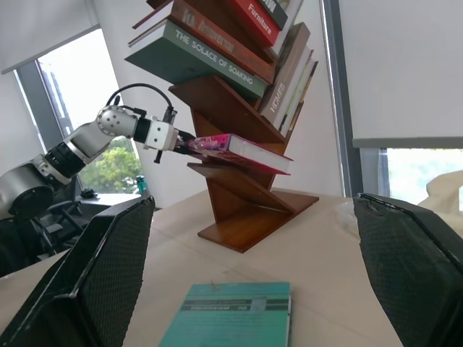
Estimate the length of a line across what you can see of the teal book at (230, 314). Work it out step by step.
Actual size ≈ 16.3 cm
Edges: (176, 314), (291, 314)
Size in the image = 291 − 176 = 115 px
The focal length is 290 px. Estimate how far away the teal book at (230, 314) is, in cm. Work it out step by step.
Distance from the camera = focal length × actual size ÷ size in the image = 290 × 16.3 ÷ 115 = 41.1 cm
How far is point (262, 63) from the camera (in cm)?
53.6
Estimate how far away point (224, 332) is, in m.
0.368
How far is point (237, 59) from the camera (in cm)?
49.6
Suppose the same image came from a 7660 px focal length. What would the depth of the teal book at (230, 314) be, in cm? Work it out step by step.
Distance from the camera = focal length × actual size ÷ size in the image = 7660 × 16.3 ÷ 115 = 1085.7 cm
